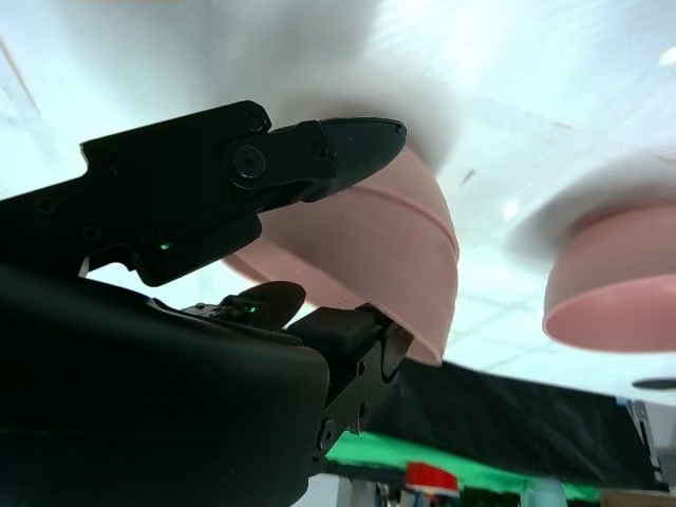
nearer of the point at (505, 79) and the point at (300, 117) - the point at (505, 79)
depth reading for the point at (542, 416) - 80.5cm
range to the point at (514, 331) - 44.4cm
the point at (59, 64) depth from viewpoint - 19.6cm
